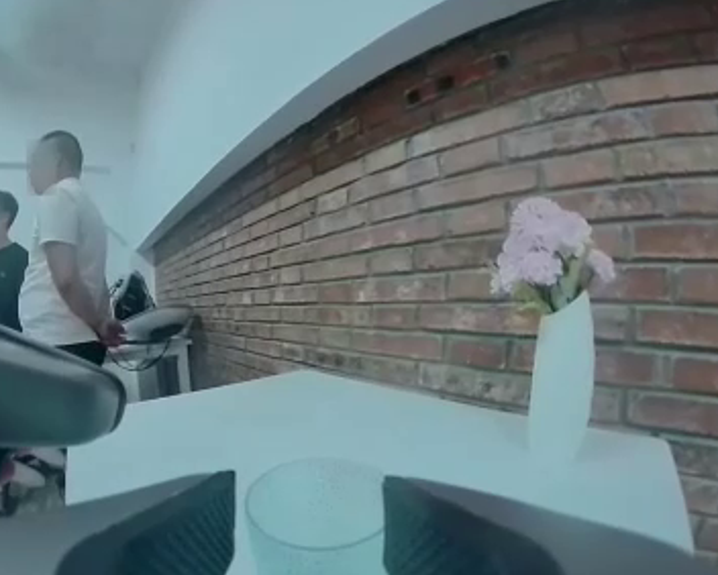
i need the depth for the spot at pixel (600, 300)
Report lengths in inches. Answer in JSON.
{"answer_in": 16.2}
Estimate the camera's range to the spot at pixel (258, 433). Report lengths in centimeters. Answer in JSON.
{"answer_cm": 42.2}
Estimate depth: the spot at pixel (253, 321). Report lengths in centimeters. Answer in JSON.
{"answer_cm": 106.6}
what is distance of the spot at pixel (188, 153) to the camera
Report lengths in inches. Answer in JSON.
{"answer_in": 46.1}
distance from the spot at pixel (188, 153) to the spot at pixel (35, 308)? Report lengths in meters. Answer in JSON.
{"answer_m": 0.859}
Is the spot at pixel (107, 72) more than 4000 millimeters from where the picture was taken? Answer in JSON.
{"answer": false}
